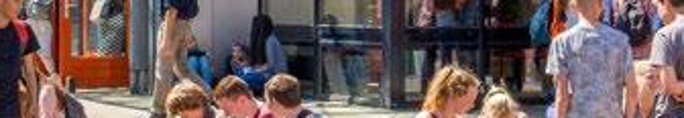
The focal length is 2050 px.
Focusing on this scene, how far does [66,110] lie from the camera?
12.6 metres

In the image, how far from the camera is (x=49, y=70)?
474 inches

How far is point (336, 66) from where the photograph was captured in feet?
57.1

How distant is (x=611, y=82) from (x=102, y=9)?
10.4 m

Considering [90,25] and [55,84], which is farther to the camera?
[90,25]

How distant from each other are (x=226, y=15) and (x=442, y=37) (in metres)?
2.89

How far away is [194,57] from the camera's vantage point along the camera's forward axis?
59.1 feet

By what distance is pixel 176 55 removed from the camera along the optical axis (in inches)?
563

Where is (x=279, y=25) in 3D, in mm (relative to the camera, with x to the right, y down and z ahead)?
(-566, -307, 18705)

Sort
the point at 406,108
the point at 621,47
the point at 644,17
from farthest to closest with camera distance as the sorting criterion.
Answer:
the point at 406,108 > the point at 644,17 > the point at 621,47

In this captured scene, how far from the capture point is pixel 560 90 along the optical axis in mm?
8598

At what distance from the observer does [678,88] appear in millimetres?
8539

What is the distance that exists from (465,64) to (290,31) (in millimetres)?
2199

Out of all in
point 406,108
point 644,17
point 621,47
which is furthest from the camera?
point 406,108

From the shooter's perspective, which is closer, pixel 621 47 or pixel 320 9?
pixel 621 47

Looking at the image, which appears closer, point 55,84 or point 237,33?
point 55,84

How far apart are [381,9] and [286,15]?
220 cm

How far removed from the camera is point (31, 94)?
32.8 feet

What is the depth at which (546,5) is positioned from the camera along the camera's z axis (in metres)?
16.1

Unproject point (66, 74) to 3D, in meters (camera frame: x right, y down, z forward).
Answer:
(-2.64, 0.15, 19.52)

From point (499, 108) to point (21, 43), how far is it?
2231mm

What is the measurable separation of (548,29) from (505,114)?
639 centimetres

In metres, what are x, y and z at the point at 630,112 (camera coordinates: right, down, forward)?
(1.23, 0.23, 8.87)
